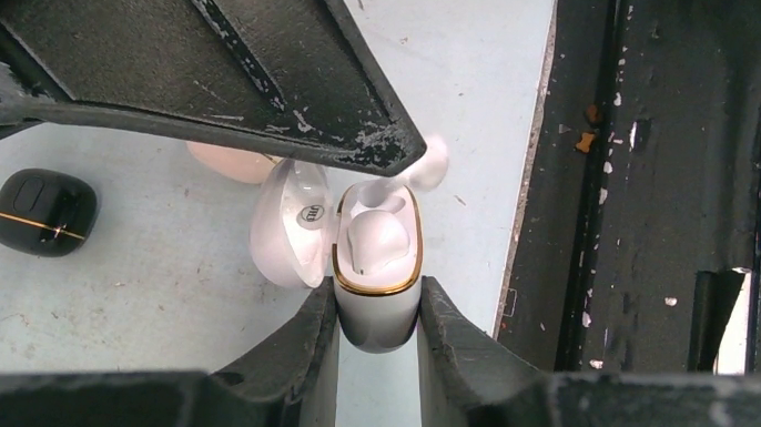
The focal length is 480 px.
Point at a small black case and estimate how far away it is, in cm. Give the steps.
Pixel: (43, 213)
Edges: (30, 253), (57, 172)
Size in pixels = sqrt((57 - 30)^2 + (253 - 172)^2) = 85 px
Real size: about 4.3 cm
Depth = focal length * real size / size in pixels = 480 * 4.3 / 85 = 24.3 cm
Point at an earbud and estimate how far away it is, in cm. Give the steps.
Pixel: (379, 239)
Edges: (350, 254), (400, 223)
Size in pixels = sqrt((400 - 350)^2 + (254 - 223)^2) = 59 px
Real size: about 1.4 cm
Depth = focal length * real size / size in pixels = 480 * 1.4 / 59 = 11.4 cm
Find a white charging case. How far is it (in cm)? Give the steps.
Pixel: (301, 235)
Edges: (250, 236), (420, 277)
Size in pixels = sqrt((420 - 250)^2 + (277 - 236)^2) = 175 px
Real size: about 4.2 cm
Depth = focal length * real size / size in pixels = 480 * 4.2 / 175 = 11.5 cm
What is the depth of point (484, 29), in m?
0.241
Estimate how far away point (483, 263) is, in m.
0.210
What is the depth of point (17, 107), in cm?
8.3
